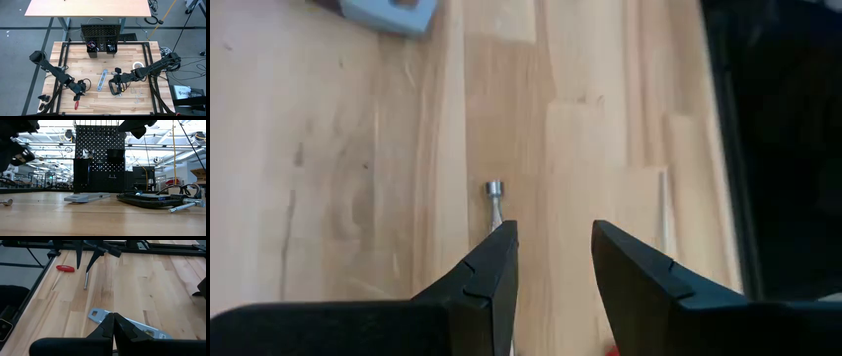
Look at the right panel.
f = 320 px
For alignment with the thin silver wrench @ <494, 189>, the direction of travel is left.
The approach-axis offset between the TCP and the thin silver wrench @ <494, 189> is 0.06 metres.
